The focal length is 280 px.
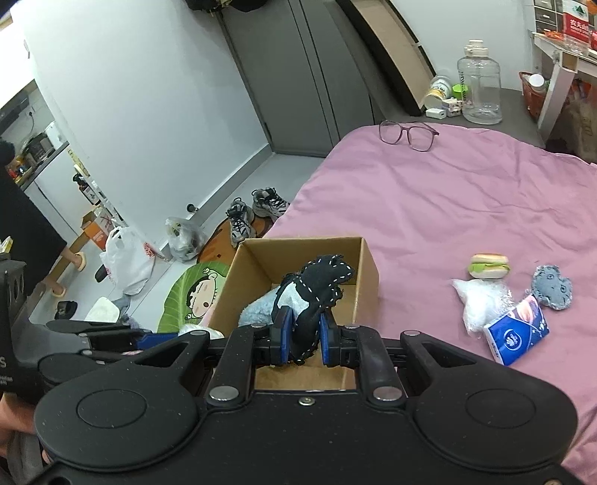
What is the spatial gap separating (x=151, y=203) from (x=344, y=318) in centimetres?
119.9

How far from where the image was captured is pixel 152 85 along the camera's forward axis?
97.8 centimetres

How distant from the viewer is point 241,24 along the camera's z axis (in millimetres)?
1056

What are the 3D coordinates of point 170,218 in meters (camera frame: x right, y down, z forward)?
(-0.604, -0.122, 1.137)

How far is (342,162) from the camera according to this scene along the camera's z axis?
551 millimetres

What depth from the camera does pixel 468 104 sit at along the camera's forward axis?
59.7 cm

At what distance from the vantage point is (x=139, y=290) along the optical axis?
120.4 centimetres

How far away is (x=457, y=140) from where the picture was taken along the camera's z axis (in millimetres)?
485

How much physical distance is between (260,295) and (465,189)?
1.207 ft

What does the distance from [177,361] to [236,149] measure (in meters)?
1.573

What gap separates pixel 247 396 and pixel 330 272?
99 millimetres

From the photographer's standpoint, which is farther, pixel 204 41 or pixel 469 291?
pixel 204 41

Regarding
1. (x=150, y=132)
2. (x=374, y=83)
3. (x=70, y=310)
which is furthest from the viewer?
(x=70, y=310)

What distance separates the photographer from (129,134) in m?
0.987

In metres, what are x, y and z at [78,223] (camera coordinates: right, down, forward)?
(-1.884, -0.187, 1.725)

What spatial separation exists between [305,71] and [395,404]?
54.78 inches

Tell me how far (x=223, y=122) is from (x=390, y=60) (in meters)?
1.030

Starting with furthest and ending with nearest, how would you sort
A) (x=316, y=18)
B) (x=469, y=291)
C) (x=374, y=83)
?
(x=316, y=18), (x=374, y=83), (x=469, y=291)

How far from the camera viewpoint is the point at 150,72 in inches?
37.05

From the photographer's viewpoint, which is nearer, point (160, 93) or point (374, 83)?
point (374, 83)

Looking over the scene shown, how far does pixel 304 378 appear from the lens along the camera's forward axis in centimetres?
28.9

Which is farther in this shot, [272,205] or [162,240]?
[162,240]

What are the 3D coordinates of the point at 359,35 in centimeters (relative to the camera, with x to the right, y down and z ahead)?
(14.1, -56.4, 58.1)
